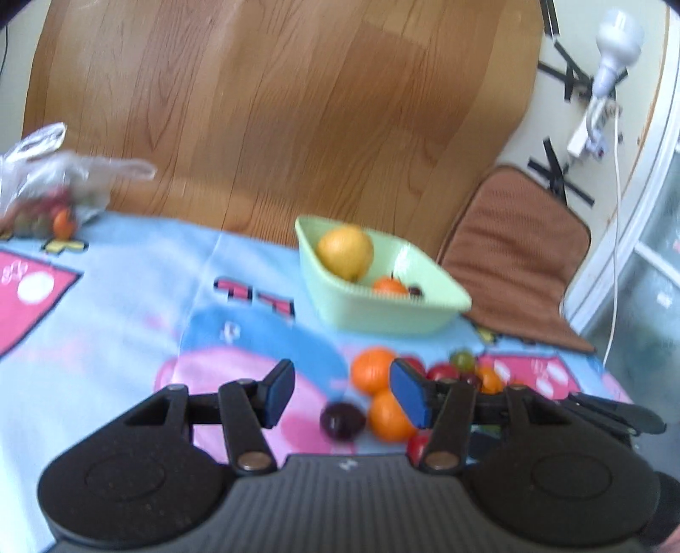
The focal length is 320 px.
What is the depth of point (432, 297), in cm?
36.3
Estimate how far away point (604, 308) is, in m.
0.56
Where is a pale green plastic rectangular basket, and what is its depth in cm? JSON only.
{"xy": [383, 315], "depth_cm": 27.5}
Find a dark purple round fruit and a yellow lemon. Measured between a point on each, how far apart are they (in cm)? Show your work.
Dark purple round fruit: at (342, 421), depth ≈ 17.5 cm
Yellow lemon: at (345, 252), depth ≈ 31.7 cm
Difference in the image plane ≈ 11.6 cm
Depth difference = 31.7 - 17.5 = 14.2 cm
Total distance = √(difference in the image plane² + depth difference²) = √(11.6² + 14.2²) = 18.3 cm
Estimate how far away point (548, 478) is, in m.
0.04
